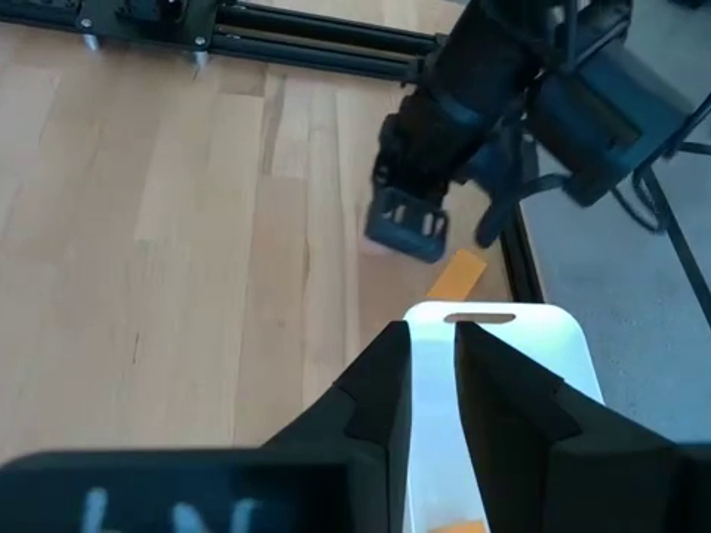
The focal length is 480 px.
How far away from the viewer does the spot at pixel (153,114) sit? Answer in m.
The spot at pixel (153,114) sits about 0.487 meters away.
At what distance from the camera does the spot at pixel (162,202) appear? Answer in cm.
43.8 centimeters or so.
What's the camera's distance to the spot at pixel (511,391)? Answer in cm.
The depth is 7.2 centimeters.
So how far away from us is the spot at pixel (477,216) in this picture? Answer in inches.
Looks like 19.4 inches.
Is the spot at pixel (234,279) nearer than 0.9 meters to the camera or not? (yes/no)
yes
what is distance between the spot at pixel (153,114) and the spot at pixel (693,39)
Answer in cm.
It's about 325.7 centimeters.
